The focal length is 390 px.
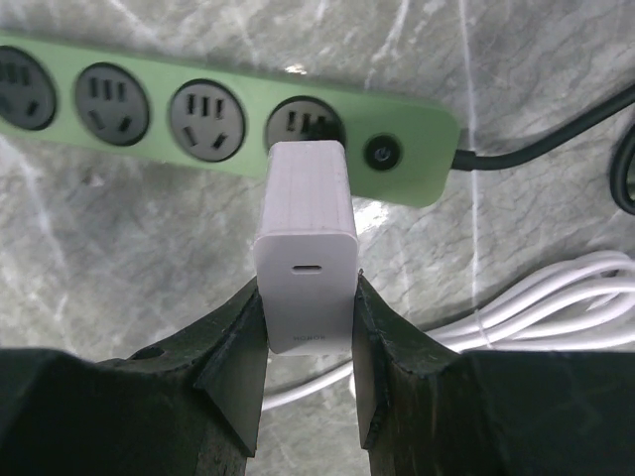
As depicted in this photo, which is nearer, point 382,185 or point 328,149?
point 328,149

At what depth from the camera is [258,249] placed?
0.107 metres

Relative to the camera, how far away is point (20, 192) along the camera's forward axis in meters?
0.236

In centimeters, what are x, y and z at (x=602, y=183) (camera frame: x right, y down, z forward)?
(14.1, -2.6, 19.6)

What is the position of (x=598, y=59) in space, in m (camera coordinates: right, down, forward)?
(0.123, -0.079, 0.173)

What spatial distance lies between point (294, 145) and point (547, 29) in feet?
0.418

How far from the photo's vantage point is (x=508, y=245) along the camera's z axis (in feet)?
0.708

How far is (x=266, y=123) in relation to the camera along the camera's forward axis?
173 millimetres

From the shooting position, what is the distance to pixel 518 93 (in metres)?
0.183

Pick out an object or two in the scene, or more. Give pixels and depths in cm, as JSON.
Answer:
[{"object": "boxy plug", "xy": [307, 238], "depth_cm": 10.4}]

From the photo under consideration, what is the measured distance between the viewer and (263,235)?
4.13 inches

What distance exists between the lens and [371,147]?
0.171 metres

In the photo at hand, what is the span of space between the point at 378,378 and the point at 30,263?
0.281m

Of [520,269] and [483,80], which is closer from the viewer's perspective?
[483,80]

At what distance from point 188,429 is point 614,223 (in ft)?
0.748

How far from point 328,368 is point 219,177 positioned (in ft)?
0.485

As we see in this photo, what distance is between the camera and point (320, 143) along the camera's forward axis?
0.464 feet
